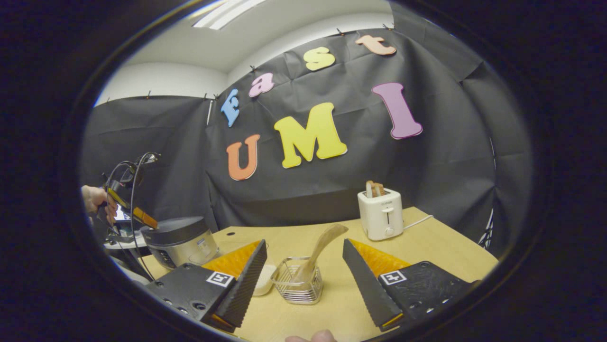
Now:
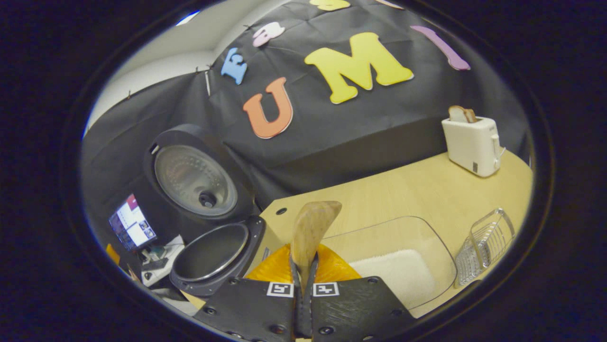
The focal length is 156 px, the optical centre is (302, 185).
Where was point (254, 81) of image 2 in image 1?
[240, 129]
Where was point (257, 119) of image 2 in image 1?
[233, 163]
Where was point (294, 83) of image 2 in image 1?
[264, 142]
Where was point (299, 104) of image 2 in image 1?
[262, 161]
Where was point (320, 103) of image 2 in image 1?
[275, 165]
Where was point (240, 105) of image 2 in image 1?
[225, 146]
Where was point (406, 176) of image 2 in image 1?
[320, 231]
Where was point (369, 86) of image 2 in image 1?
[309, 158]
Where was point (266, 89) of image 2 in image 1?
[245, 141]
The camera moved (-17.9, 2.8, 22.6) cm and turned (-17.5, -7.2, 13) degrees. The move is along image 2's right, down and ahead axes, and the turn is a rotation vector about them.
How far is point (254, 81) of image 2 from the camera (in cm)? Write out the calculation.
In image 1: (240, 129)
Lens distortion: too large to triangulate
Estimated depth ≈ 66.6 cm
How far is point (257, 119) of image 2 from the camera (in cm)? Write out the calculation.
In image 1: (233, 163)
Lens distortion: too large to triangulate
Estimated depth ≈ 78.3 cm
